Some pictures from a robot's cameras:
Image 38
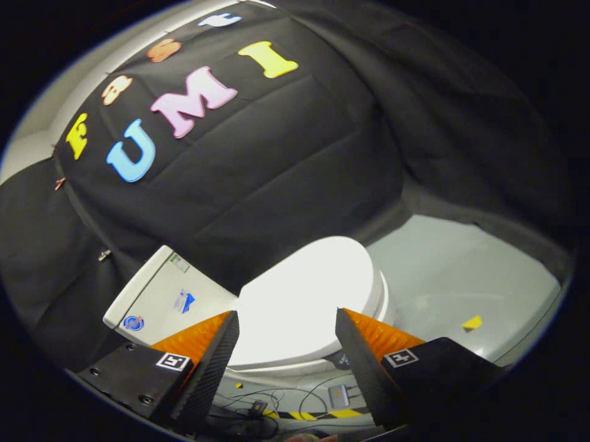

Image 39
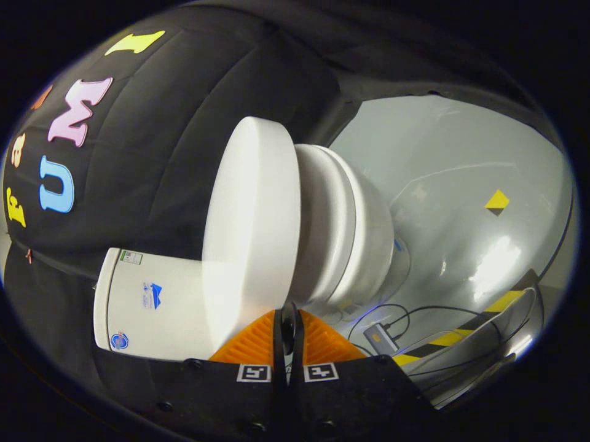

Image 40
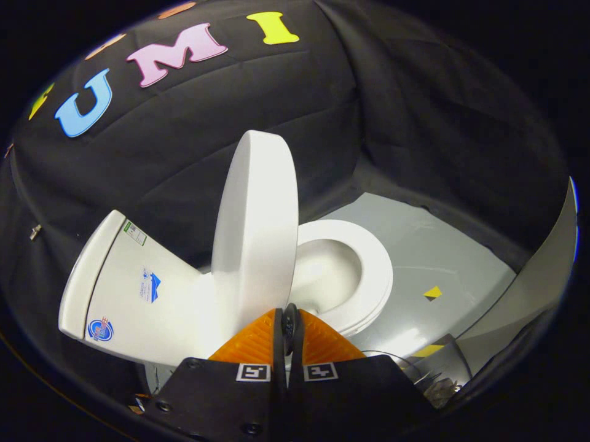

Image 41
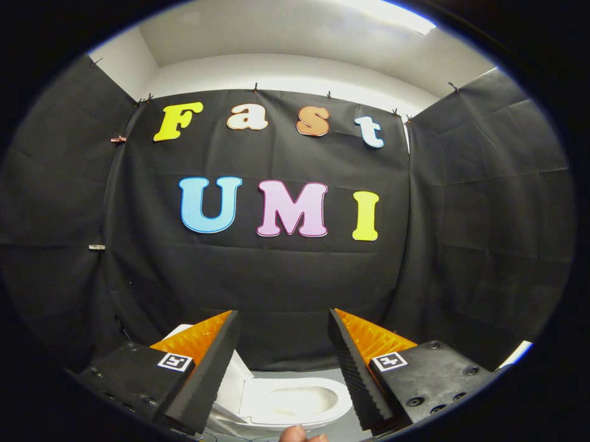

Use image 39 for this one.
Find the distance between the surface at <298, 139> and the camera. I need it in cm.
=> 78.7cm
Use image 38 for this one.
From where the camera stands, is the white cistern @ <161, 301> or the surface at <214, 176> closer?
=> The white cistern @ <161, 301>
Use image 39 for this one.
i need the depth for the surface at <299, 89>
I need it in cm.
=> 62.8cm
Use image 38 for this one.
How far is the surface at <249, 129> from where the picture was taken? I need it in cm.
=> 73.0cm
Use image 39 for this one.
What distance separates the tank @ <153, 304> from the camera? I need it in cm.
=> 32.9cm
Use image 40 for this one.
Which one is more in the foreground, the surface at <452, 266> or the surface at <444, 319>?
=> The surface at <444, 319>
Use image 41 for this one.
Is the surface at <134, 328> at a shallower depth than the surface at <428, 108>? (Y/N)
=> Y
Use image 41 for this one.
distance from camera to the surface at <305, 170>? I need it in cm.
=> 102.9cm
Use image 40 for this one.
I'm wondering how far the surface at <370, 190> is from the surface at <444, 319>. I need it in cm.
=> 83.7cm
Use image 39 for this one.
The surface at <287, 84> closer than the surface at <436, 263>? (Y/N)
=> N
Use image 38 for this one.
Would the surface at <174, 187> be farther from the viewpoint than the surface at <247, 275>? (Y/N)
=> N
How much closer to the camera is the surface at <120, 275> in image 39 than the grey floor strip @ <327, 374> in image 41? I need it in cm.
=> 55.3cm
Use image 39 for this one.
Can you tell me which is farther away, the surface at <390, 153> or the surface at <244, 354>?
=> The surface at <390, 153>
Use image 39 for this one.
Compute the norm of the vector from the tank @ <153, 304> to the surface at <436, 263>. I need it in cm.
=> 66.1cm
